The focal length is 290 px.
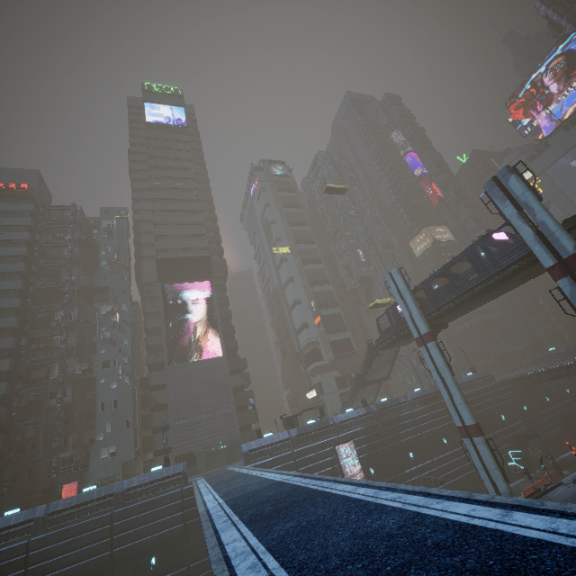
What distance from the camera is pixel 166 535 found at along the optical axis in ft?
86.7

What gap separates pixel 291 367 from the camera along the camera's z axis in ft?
240

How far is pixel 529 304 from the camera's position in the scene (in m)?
76.8

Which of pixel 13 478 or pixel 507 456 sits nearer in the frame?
pixel 13 478

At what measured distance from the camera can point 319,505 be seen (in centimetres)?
820

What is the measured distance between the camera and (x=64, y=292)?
4419 cm

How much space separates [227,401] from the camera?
43812 mm

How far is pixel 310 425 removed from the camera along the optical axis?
3578cm

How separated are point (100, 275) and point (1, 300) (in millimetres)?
12582

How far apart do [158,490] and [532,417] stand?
53680 mm

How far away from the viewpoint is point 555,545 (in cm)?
354

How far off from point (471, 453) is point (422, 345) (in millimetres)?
10380

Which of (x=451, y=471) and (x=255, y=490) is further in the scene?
(x=451, y=471)

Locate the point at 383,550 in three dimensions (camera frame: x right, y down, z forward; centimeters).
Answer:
(155, 425, 467)

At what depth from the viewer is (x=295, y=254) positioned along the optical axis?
2805 inches

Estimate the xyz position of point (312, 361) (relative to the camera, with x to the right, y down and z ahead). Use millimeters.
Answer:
(5366, 15902, 62438)

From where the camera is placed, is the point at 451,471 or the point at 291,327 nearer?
the point at 451,471

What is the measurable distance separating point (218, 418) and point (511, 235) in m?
42.4

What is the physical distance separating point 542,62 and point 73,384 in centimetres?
12147

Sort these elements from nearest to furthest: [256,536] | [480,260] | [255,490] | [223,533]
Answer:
[256,536] → [223,533] → [255,490] → [480,260]

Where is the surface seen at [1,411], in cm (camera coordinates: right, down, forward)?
(-3446, 1488, 3462)

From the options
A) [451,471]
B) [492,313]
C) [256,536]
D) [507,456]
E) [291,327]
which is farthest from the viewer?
[492,313]

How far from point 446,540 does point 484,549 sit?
0.63m
